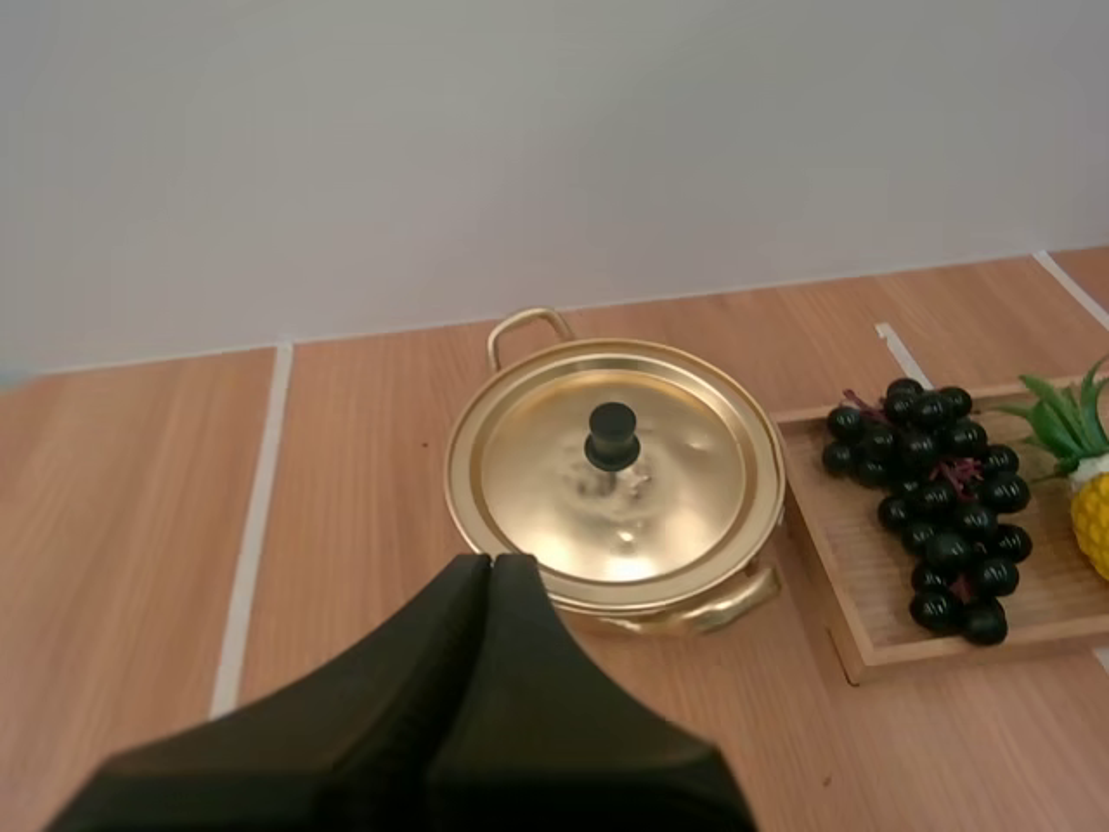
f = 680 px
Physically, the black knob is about 0.033 m in length.
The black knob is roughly 0.024 m across.
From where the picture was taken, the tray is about 0.369 m away.
